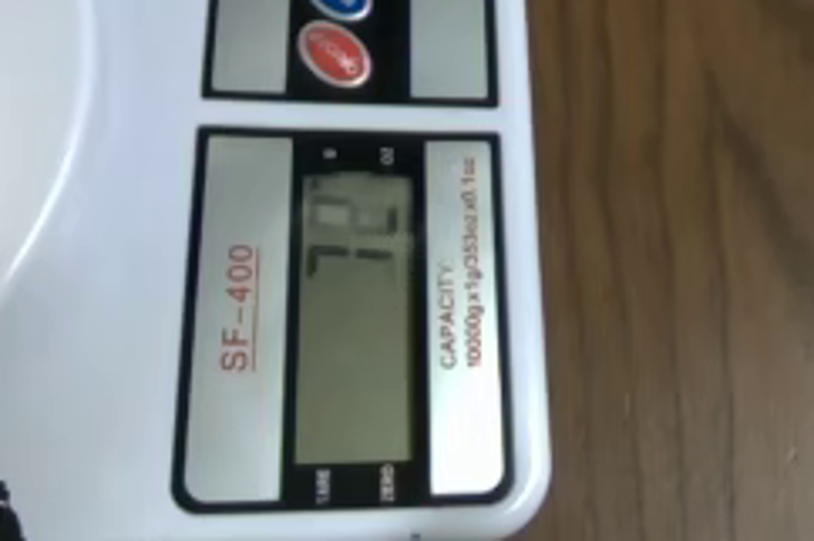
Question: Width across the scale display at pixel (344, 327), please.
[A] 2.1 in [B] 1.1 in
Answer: [A]

